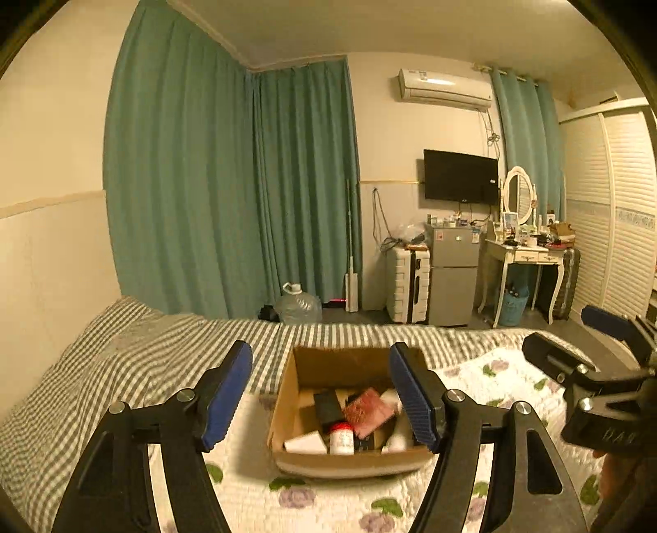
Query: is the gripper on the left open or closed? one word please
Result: open
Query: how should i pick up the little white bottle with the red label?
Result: grip its sides gently
Query: Is the surface at x=219, y=117 out past 2 m from the camera? Write 1 for yes and 0 for no.
Result: 0
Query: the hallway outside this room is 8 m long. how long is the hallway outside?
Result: the hallway is 8 m long.
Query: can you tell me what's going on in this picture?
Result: black gripper arms with blue pads reach over a bed where an open cardboard box holds several small items, with green curtains, a tv and a small fridge behind.
